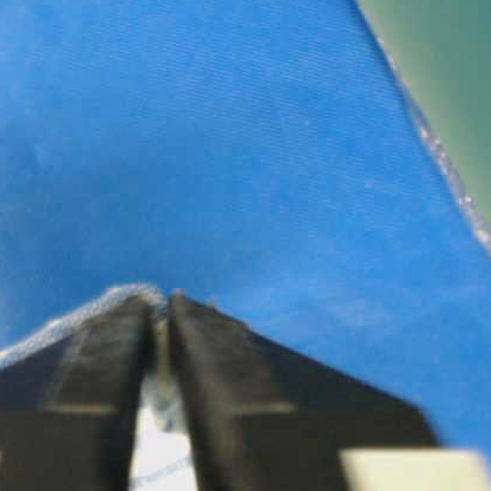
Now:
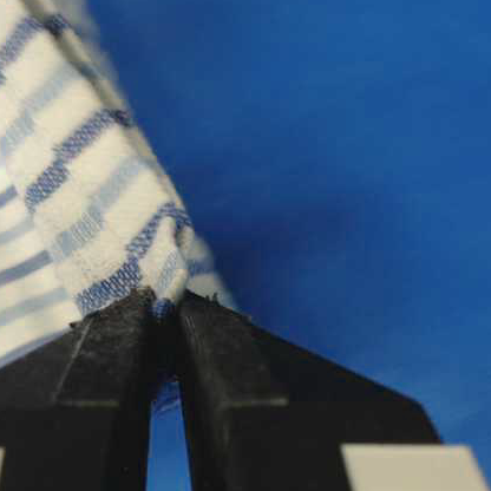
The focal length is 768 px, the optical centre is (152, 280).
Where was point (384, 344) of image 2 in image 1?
out of view
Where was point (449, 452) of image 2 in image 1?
on the gripper
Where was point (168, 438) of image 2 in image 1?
out of view
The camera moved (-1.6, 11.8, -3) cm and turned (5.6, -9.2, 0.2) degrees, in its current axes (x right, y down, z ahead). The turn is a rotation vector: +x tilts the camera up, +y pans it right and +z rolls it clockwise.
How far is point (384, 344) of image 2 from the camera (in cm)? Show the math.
Match in image 1: out of view, so can't triangulate
Depth ~ 24.1 cm
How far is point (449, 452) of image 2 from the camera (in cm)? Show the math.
Match in image 1: it moves with the camera, so can't triangulate
Depth ~ 7.5 cm
